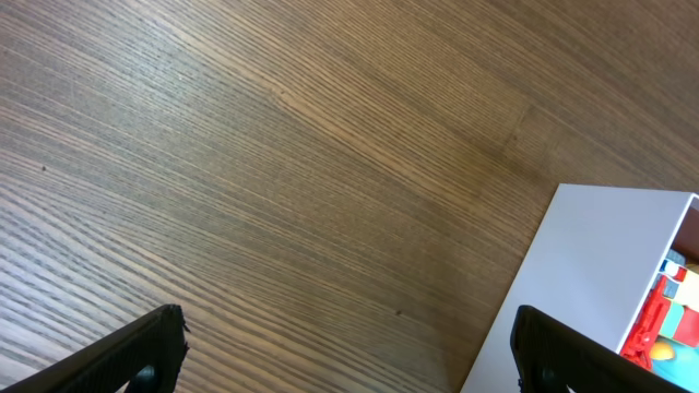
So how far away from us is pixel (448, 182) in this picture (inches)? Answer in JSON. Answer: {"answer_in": 10}
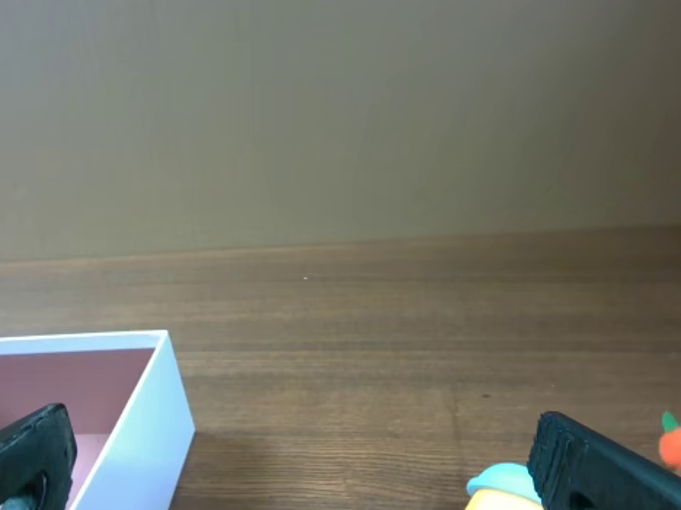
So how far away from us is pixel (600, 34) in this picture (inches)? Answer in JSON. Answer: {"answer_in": 21}
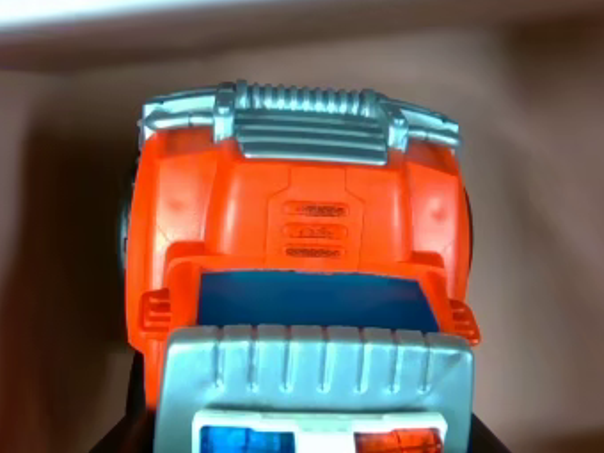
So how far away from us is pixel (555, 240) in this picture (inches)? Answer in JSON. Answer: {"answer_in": 7}
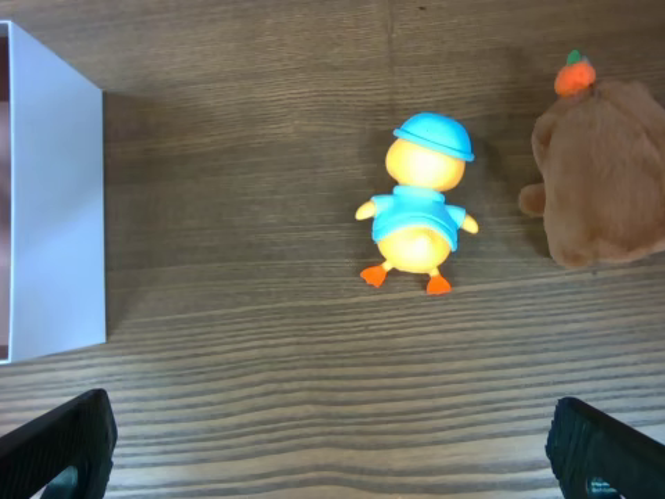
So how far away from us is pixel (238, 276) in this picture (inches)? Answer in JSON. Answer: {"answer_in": 13}
